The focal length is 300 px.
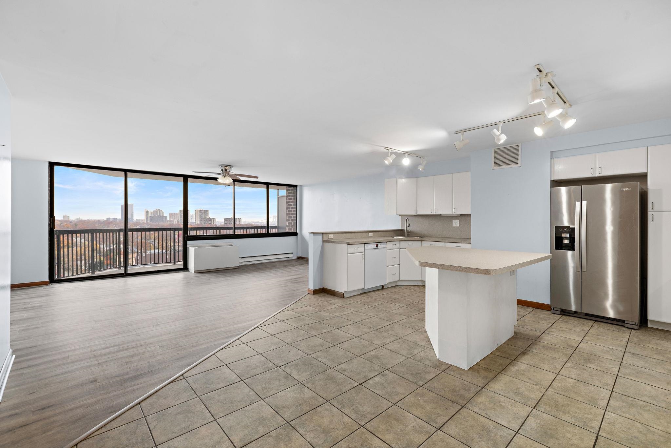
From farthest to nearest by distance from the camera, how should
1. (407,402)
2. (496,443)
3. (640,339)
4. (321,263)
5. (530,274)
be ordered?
(321,263)
(530,274)
(640,339)
(407,402)
(496,443)

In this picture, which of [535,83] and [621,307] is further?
[621,307]

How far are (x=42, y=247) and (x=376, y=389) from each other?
22.1 feet

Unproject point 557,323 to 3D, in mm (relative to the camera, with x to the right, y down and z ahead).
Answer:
(2663, 1195, 3613)

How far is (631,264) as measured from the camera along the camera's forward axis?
11.3 feet

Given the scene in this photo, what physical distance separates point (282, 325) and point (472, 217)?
3429mm

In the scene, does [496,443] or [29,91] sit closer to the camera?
[496,443]

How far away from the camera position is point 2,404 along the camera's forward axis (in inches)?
79.7

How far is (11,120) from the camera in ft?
11.3

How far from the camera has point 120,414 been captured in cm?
191

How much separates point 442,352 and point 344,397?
1006 millimetres

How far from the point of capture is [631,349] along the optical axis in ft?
9.37

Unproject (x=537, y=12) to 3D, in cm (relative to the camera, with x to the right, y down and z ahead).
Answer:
(112, -117, 167)

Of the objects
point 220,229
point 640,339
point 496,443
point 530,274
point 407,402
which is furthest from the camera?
point 220,229

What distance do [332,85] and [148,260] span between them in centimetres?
689

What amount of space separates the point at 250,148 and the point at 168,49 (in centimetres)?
282

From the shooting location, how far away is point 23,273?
547 centimetres

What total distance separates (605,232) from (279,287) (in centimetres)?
479

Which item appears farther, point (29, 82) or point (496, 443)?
point (29, 82)

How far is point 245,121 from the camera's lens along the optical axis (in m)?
3.50

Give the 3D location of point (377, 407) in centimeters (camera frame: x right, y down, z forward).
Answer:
(27, 120, 197)

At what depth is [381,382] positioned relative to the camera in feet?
7.45

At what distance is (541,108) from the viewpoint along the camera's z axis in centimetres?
305
